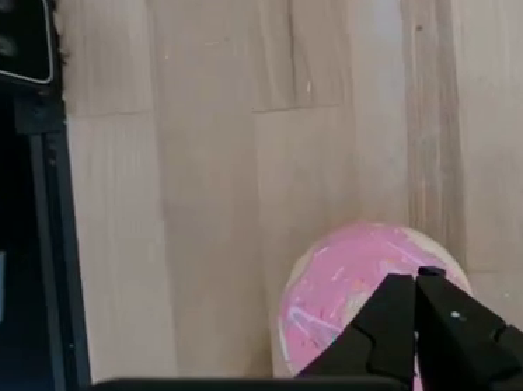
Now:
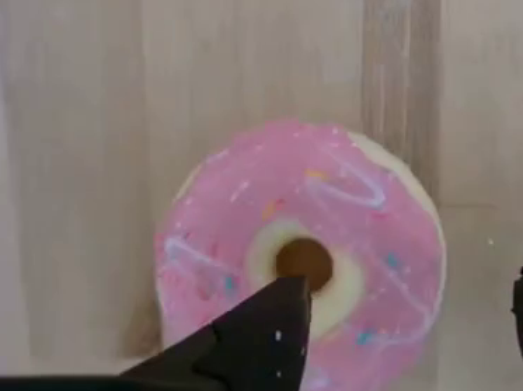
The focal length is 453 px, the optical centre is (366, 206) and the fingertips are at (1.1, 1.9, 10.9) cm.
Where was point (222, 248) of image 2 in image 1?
[326, 313]
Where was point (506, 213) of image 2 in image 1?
[517, 275]
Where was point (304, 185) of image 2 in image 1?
[379, 268]
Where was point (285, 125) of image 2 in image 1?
[358, 225]
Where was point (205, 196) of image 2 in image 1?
[316, 278]
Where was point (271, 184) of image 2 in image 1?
[358, 268]
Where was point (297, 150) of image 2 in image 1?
[370, 244]
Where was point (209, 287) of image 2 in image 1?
[319, 339]
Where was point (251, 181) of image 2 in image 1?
[345, 266]
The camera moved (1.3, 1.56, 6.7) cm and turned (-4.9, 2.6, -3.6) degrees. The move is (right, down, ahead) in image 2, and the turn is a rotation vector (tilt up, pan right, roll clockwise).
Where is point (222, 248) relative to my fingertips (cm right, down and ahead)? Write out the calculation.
Same point in image 1: (326, 313)
Lens distortion: small
Corrected for the turn = (326, 313) rotated by (4.9, -2.6, 3.6) degrees = (301, 270)
Parallax in x = 301 - 222 = 79 px
Pixels from centre = 301 - 366 = -65 px
Depth = (focal length * move right - pixels from centre * move ahead) / parallax = (453 * 1.3 - (-65) * 6.7) / 79 = (588.9 - (-435.5)) / 79 = 1024.4 / 79 = 13.0 cm
Right of the camera = (x - centre x) * depth / focal length = (222 - 366) * 13.0 / 453 = -4.1 cm
Down from the camera = (y - centre y) * depth / focal length = (248 - 206) * 13.0 / 453 = 1.2 cm
From the fingertips = (right, down, depth) - fingertips = (-4.1, 1.2, 13.0) - (1.1, 1.9, 10.9) = (-5.2, -0.7, 2.1) cm
Between the fingers? no
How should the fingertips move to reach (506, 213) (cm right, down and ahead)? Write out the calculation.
Same point in image 1: (517, 275)
Lens distortion: small
Corrected for the turn = (517, 275) rotated by (4.9, -2.6, 3.6) degrees = (490, 244)
Parallax in y = 244 - 213 = 31 px
Pixels from centre = 244 - 206 = 38 px
Depth = (focal length * move down - pixels from centre * move ahead) / parallax = (453 * 1.56 - 38 * 6.7) / 31 = (706.68 - 254.6) / 31 = 452.08 / 31 = 14.6 cm
Right of the camera = (x - centre x) * depth / focal length = (506 - 366) * 14.6 / 453 = 4.5 cm
Down from the camera = (y - centre y) * depth / focal length = (213 - 206) * 14.6 / 453 = 0.2 cm
From the fingertips = (right, down, depth) - fingertips = (4.5, 0.2, 14.6) - (1.1, 1.9, 10.9) = (3.4, -1.7, 3.7) cm
Between the fingers? no
